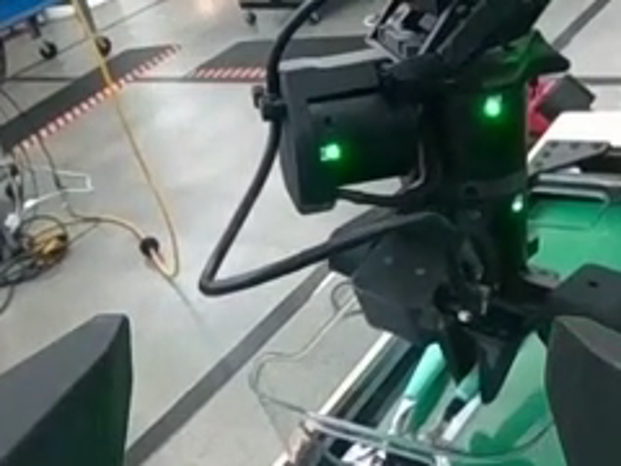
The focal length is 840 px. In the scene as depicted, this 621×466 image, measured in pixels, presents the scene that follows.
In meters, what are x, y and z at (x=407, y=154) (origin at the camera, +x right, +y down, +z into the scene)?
(0.048, -0.040, 0.425)

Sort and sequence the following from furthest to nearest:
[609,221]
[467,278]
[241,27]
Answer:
[241,27], [609,221], [467,278]

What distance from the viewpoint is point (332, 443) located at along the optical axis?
1.743ft

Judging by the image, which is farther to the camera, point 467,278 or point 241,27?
point 241,27

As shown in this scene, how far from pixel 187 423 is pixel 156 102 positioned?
242.5cm

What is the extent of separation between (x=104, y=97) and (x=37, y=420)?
451.9 cm

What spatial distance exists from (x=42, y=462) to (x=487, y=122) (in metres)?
0.374

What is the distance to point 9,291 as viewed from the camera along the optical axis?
279.2 centimetres

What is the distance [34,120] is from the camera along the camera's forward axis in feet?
13.947

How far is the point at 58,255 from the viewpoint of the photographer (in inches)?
115.16

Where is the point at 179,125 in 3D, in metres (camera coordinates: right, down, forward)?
(-0.599, -0.488, 3.766)

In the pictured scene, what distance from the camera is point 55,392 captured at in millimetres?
79

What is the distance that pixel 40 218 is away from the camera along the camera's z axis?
319.1 centimetres

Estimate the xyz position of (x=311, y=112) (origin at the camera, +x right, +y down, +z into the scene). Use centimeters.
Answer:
(0.0, -5.8, 40.4)

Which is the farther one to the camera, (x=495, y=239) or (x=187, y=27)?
(x=187, y=27)

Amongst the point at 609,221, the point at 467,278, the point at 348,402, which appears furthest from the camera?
the point at 609,221

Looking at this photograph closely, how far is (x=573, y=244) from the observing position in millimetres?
679

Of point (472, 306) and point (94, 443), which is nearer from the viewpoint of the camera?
point (94, 443)

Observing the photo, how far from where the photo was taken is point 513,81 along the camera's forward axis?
0.418 metres

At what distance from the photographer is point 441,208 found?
43.9cm

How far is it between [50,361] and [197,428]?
1.940 metres

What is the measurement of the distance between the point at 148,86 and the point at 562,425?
14.614ft

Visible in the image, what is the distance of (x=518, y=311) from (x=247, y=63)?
3944 millimetres
